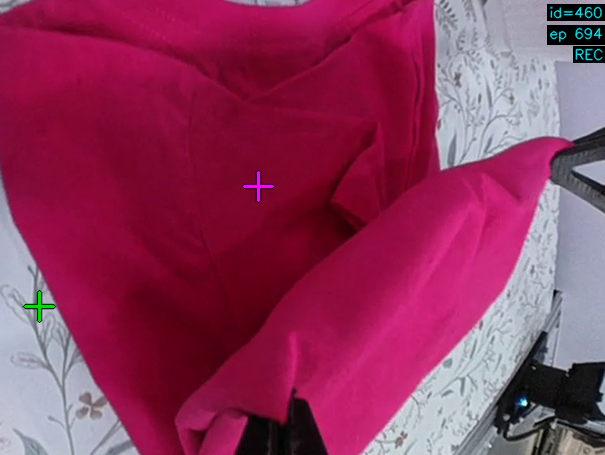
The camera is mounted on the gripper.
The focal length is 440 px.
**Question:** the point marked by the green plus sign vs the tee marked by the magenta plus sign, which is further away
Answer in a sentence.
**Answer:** The tee marked by the magenta plus sign is the farther one.

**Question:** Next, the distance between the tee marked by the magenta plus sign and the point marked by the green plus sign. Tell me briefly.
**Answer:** Around 10.4 centimetres.

